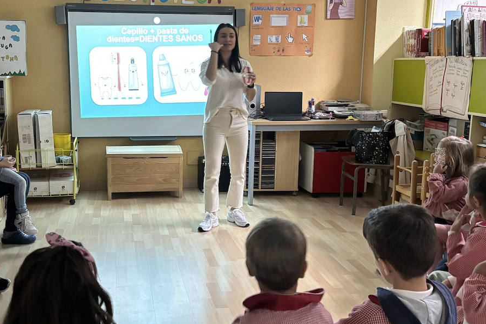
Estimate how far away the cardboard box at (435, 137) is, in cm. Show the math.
Opposite edges: (432, 119), (432, 152)
True size ≈ 29.0 cm
Size in the image = 152 - 119 = 33 px
Focal length ≈ 520 px
Depth = focal length * true size / size in the image = 520 * 29.0 / 33 = 457.0 cm
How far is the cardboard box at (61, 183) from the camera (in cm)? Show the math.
Opposite edges: (61, 169), (61, 195)
True size ≈ 23.8 cm
Size in the image = 195 - 169 = 26 px
Depth = focal length * true size / size in the image = 520 * 23.8 / 26 = 476.0 cm
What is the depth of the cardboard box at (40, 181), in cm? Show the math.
Opposite edges: (38, 170), (38, 196)
True size ≈ 24.4 cm
Size in the image = 196 - 170 = 26 px
Depth = focal length * true size / size in the image = 520 * 24.4 / 26 = 488.0 cm
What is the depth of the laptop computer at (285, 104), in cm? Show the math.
Opposite edges: (263, 106), (301, 106)
True size ≈ 36.4 cm
Size in the image = 301 - 263 = 38 px
Depth = focal length * true size / size in the image = 520 * 36.4 / 38 = 498.1 cm
